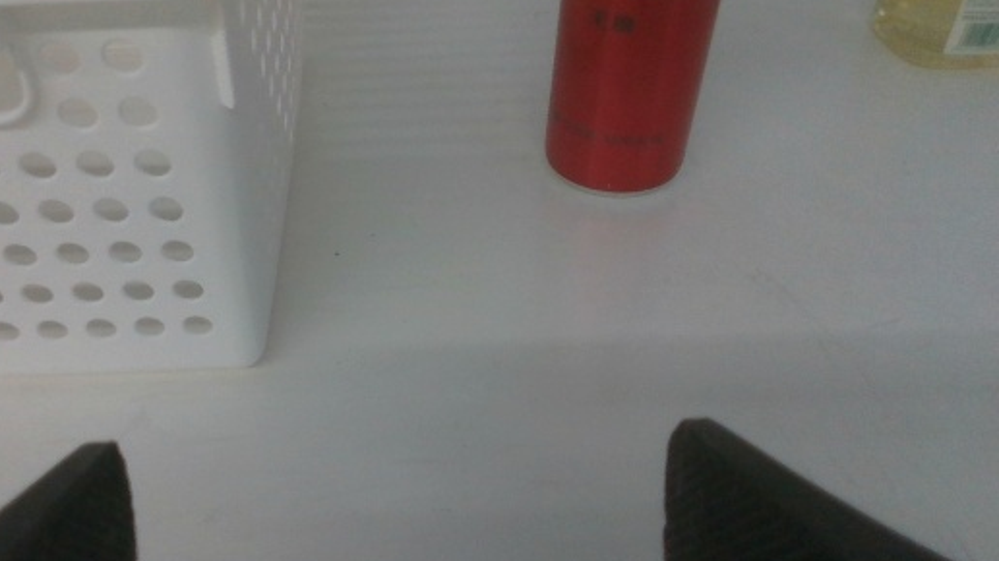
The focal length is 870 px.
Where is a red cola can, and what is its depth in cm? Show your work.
Location: (632, 57)
Opposite edges: (555, 44), (706, 60)
Span in pixels = √((706 − 555)² + (60 − 44)²) = 152 px
Actual span ≈ 5.3 cm
Depth = focal length × actual span / span in pixels = 870 × 5.3 / 152 = 30.3 cm
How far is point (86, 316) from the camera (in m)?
0.278
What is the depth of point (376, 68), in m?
0.458
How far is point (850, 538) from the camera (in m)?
0.084
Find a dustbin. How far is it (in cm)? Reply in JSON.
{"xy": [91, 250], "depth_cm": 25.6}
